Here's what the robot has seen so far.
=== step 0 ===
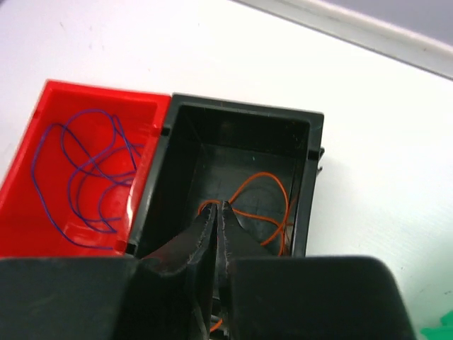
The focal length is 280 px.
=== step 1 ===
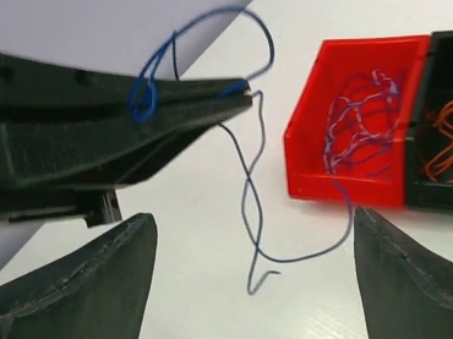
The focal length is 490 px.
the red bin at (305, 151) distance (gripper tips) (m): 0.359
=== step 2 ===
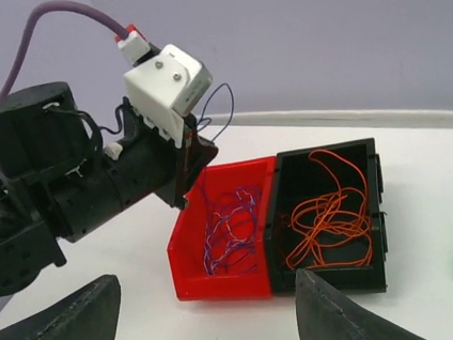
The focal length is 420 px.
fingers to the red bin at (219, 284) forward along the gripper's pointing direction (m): 0.183
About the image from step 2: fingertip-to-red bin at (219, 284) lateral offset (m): right: 0.004
